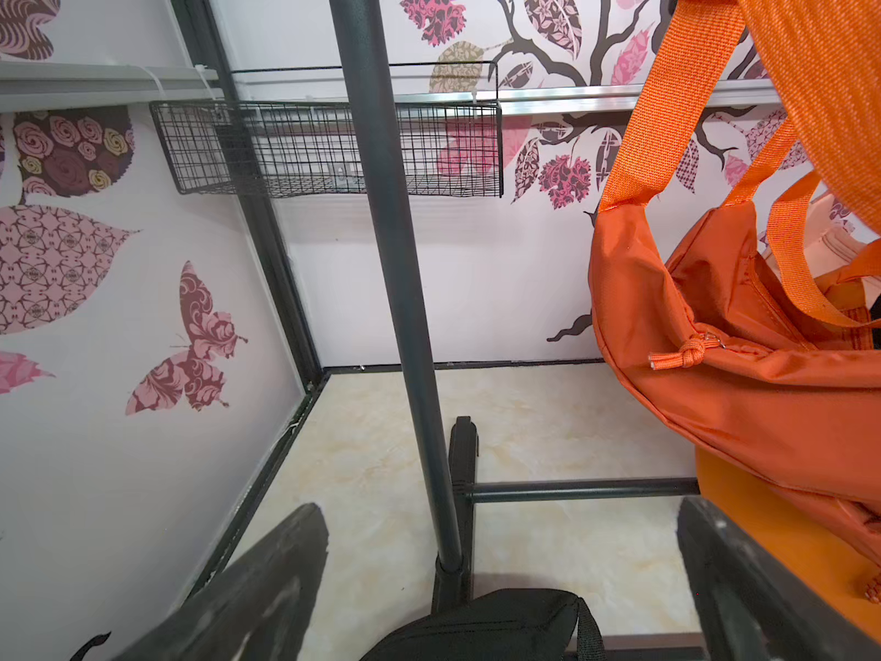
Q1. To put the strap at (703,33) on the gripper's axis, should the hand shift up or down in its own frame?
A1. up

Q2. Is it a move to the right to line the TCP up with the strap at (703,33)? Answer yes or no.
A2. yes

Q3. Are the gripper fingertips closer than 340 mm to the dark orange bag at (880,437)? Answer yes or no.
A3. yes

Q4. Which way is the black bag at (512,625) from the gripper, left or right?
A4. right

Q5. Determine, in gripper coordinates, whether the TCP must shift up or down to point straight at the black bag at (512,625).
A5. down

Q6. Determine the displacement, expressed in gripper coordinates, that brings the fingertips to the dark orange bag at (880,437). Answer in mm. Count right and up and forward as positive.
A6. 201, -52, 84

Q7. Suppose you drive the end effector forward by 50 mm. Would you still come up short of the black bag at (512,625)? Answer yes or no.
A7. yes

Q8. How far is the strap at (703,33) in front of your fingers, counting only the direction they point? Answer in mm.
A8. 166

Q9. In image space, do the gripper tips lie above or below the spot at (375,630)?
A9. above

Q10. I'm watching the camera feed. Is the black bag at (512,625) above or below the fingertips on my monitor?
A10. below

